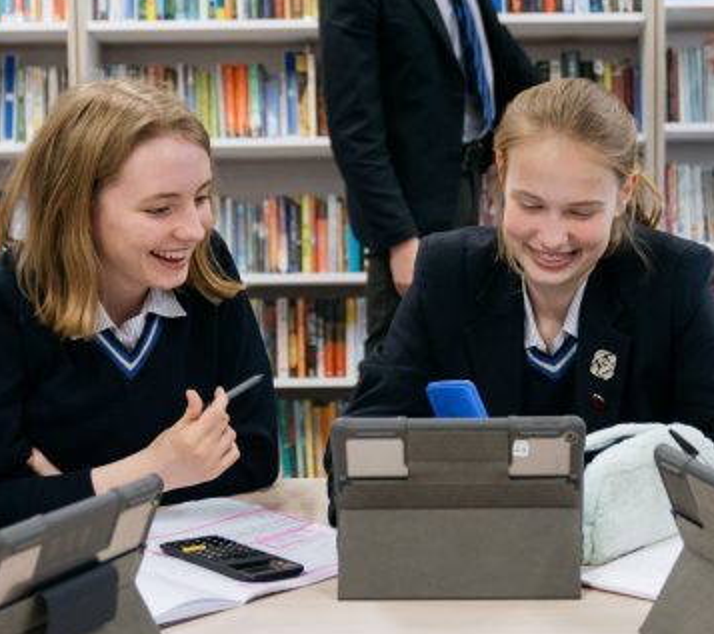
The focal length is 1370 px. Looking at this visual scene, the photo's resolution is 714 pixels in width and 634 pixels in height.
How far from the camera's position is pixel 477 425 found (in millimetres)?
1306

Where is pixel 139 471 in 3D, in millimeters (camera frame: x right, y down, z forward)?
(-255, 180, 1650)

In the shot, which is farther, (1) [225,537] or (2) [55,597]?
(1) [225,537]

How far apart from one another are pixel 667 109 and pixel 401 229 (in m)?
1.28

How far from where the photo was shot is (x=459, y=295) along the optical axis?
192 centimetres

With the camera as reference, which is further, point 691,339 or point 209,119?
point 209,119

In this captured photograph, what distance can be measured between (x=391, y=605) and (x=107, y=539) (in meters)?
0.36

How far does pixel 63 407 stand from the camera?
1831mm

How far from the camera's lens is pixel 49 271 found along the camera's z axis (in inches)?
71.4

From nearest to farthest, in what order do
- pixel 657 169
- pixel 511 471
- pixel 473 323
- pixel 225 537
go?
pixel 511 471 < pixel 225 537 < pixel 473 323 < pixel 657 169

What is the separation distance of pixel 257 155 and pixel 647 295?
2.49 metres

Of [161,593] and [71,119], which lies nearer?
[161,593]

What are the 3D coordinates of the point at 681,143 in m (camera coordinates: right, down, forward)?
(1.00, -0.54, 4.18)

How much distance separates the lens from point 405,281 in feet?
10.2

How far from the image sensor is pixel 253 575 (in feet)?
4.73

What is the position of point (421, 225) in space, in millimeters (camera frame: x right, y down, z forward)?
(151, -217, 3220)

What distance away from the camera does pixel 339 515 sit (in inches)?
53.7

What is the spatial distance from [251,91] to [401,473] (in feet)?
9.63

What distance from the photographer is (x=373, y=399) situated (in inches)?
74.8

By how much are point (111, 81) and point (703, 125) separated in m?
2.42

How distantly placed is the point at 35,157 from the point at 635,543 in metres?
0.96

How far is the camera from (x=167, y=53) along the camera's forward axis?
4240 millimetres

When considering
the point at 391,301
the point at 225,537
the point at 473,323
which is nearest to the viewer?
the point at 225,537
